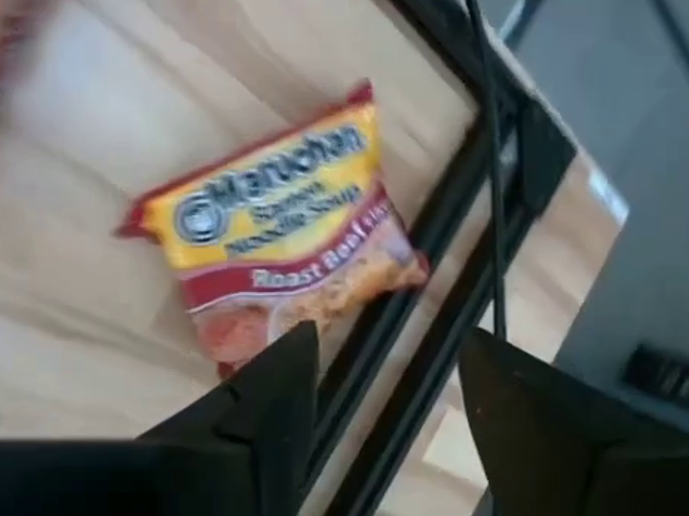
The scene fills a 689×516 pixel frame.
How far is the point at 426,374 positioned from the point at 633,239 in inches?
78.89

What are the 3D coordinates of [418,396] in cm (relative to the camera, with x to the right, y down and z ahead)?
(4.9, 9.3, 32.0)

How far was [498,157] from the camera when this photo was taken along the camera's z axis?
326 mm

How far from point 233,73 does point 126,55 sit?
51 mm

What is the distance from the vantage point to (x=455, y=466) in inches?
14.60

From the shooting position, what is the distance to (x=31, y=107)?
0.211 meters

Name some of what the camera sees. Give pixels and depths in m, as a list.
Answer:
- yellow-and-red ramen packet (279, 239): 0.228 m

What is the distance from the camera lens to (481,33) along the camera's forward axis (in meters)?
0.300

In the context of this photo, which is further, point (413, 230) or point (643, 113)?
point (643, 113)

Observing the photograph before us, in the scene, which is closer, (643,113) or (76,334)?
(76,334)

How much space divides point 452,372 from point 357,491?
100 millimetres

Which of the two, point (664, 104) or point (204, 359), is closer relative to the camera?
point (204, 359)

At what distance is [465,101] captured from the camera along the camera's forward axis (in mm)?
326

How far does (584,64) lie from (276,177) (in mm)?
1816

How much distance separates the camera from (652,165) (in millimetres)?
1966

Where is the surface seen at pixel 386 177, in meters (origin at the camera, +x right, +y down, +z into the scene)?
(0.027, -0.051, 0.306)

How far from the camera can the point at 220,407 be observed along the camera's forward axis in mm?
67

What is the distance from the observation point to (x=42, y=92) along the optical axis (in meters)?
0.212
